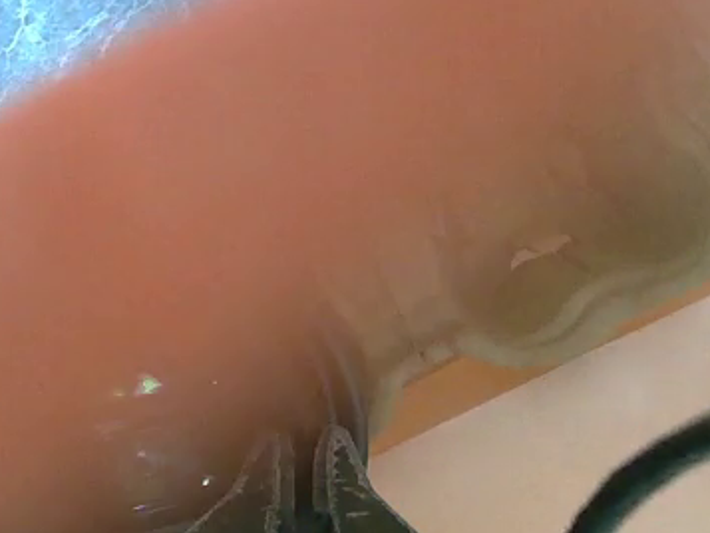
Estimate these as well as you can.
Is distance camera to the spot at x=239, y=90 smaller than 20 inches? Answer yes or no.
Yes.

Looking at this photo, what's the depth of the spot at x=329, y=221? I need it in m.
0.271 meters.

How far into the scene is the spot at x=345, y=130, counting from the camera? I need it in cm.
26.8 centimeters.

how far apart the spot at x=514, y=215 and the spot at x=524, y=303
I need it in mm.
31 millimeters.

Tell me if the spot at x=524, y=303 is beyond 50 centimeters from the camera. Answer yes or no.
No.

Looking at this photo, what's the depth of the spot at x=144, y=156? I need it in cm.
26.4 centimeters.

